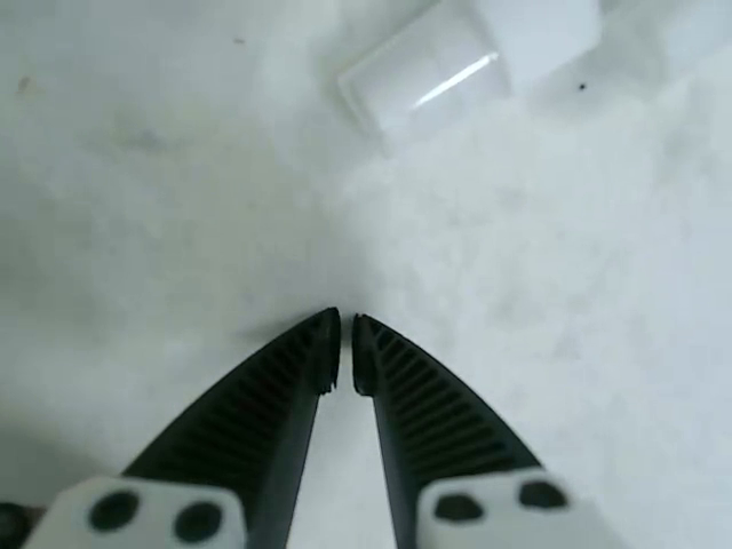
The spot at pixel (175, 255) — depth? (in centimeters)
roughly 13.6 centimeters
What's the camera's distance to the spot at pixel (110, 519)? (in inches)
roughly 2.8 inches
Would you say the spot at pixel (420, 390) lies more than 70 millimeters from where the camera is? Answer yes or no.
yes
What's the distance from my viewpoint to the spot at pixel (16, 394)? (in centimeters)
roughly 14.5 centimeters
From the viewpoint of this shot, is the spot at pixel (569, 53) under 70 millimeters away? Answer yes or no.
no
